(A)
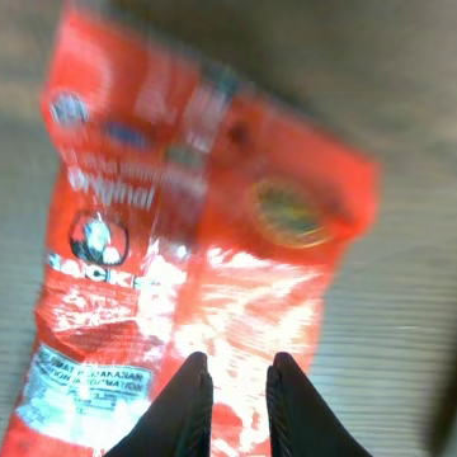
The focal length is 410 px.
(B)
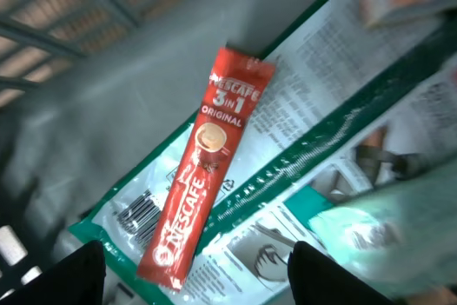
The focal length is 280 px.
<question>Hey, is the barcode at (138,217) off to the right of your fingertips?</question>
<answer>Nope</answer>
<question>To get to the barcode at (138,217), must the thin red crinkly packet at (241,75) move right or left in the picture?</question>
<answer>left</answer>
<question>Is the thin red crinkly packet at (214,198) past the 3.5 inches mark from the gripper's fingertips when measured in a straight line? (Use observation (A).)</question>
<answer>Nope</answer>
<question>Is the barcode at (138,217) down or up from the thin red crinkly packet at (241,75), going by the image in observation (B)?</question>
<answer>down</answer>
